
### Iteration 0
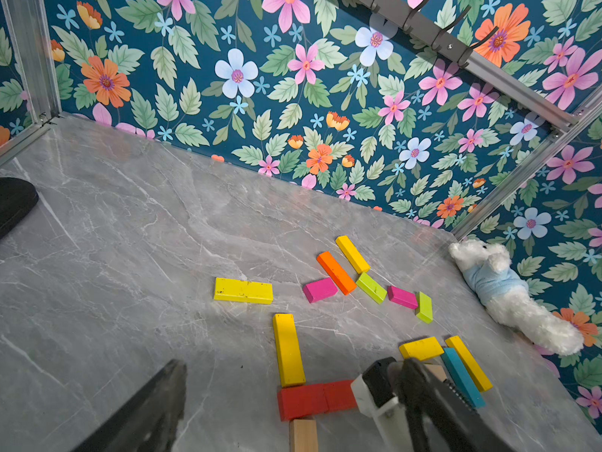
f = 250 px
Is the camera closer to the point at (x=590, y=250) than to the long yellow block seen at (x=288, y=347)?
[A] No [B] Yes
A


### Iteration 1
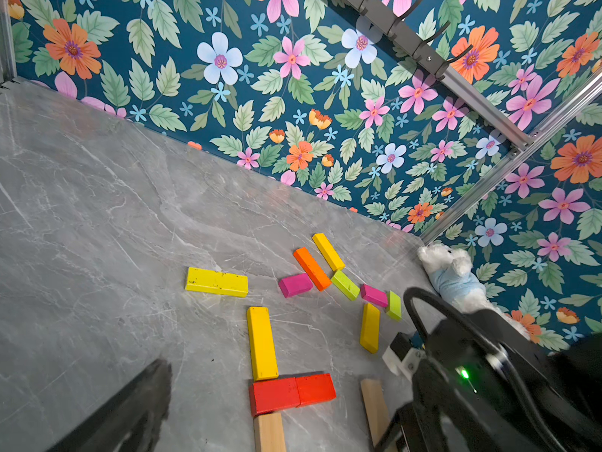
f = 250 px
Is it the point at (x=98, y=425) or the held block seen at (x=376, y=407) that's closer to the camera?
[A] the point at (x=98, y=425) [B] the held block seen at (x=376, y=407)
A

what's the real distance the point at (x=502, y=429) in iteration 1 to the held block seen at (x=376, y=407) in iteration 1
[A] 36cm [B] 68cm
A

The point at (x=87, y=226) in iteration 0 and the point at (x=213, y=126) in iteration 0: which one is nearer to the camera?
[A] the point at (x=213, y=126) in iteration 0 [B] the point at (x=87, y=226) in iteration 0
B

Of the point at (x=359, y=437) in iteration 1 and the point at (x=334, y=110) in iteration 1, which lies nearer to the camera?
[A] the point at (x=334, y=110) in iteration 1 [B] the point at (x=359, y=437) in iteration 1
B

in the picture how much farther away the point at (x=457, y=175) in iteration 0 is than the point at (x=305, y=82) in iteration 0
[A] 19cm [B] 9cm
A

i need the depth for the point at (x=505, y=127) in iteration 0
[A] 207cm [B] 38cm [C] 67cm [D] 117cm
C

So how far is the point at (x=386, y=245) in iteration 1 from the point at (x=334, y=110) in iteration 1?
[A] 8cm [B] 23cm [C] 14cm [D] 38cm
D

